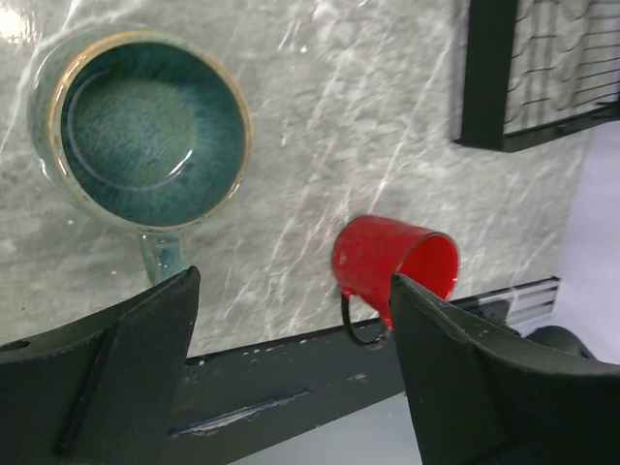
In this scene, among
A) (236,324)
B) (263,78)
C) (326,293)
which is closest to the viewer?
(263,78)

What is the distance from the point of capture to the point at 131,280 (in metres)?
0.270

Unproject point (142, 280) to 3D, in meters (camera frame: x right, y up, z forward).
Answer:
(-0.120, -0.033, 0.274)

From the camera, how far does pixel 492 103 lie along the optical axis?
0.356 meters

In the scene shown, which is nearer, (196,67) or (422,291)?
(422,291)

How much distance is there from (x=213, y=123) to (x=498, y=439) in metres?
0.222

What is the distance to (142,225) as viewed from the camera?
0.600ft

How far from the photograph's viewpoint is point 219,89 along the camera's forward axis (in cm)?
20.1

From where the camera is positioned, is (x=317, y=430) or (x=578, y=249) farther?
(x=578, y=249)

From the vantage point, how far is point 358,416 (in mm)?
468

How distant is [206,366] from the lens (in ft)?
1.062

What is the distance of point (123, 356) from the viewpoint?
0.090 metres

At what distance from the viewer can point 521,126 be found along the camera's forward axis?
477 millimetres

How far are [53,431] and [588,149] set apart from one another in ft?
2.609

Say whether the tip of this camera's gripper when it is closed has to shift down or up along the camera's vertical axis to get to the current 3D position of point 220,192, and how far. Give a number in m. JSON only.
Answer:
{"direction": "up", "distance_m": 0.042}

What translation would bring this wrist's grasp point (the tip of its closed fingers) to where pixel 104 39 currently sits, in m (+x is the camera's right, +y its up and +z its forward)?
(-0.078, 0.098, 0.004)

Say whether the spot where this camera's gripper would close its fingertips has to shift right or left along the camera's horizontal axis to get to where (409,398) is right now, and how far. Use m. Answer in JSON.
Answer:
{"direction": "right", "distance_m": 0.037}

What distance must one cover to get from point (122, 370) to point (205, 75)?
159mm

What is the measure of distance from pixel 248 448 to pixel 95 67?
0.353 meters

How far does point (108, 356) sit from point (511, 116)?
1.660ft

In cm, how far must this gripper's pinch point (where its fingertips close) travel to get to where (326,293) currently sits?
23.8

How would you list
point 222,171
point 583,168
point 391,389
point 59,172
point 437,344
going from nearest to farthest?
point 437,344
point 59,172
point 222,171
point 391,389
point 583,168

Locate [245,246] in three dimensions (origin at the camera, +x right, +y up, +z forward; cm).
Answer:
(-5.2, -1.0, 31.5)

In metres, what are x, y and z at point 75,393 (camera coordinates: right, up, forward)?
(-0.045, -0.030, 0.072)

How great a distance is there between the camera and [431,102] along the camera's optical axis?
0.390 meters

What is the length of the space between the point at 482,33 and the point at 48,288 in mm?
408
